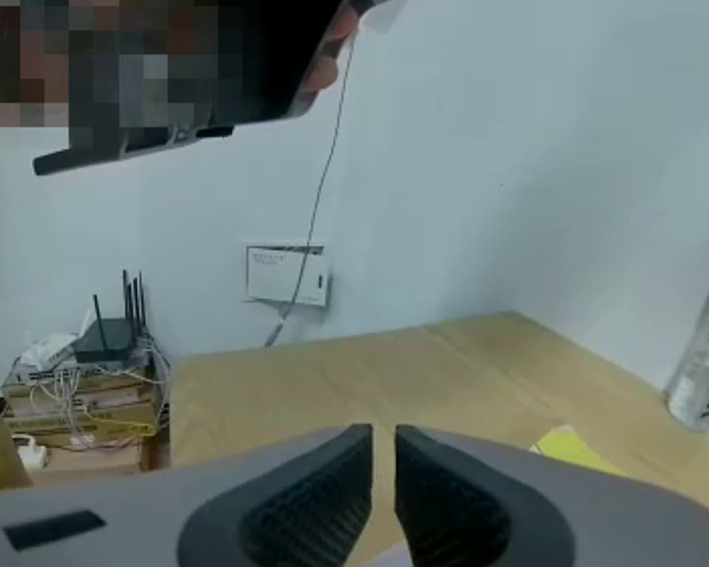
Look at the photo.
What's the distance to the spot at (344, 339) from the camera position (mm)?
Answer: 421 millimeters.
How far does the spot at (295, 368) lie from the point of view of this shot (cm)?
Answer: 34.6 centimeters.
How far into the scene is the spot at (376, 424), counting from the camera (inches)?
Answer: 10.9 inches.
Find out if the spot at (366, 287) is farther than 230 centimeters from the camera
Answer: No.
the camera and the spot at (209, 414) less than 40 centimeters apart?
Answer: Yes.
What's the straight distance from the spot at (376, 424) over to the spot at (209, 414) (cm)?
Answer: 15.6 centimeters.
